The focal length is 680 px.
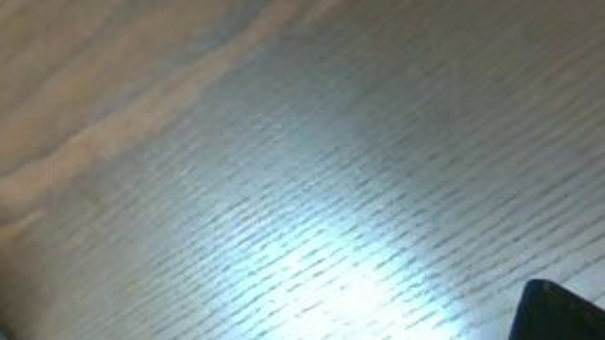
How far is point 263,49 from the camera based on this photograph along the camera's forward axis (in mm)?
273

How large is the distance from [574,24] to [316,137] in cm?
10.5

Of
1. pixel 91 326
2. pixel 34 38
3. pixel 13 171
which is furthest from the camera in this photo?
pixel 91 326

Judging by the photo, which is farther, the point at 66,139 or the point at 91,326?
the point at 91,326

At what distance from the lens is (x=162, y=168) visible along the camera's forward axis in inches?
11.42

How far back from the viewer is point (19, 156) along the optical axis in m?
0.287

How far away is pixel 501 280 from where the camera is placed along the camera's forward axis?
12.24 inches

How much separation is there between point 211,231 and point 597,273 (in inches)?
6.25

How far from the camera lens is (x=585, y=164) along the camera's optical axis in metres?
0.293

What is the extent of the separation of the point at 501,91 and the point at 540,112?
0.018m

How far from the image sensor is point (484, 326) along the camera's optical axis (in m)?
0.319

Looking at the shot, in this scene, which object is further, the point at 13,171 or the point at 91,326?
the point at 91,326

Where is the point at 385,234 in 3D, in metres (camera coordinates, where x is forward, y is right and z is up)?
(0.303, 0.033, -0.026)

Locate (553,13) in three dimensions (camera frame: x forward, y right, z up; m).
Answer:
(0.272, 0.093, 0.060)

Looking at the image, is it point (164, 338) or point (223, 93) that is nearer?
point (223, 93)

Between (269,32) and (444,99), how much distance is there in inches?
2.90

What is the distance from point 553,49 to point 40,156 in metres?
0.213

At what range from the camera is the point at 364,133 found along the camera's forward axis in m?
0.287

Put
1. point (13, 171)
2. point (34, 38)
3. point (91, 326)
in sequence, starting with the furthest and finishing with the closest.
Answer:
point (91, 326), point (13, 171), point (34, 38)

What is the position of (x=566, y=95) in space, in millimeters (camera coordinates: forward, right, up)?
(283, 99, 30)

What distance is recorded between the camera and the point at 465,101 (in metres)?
0.283

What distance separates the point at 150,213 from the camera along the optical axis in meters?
0.297
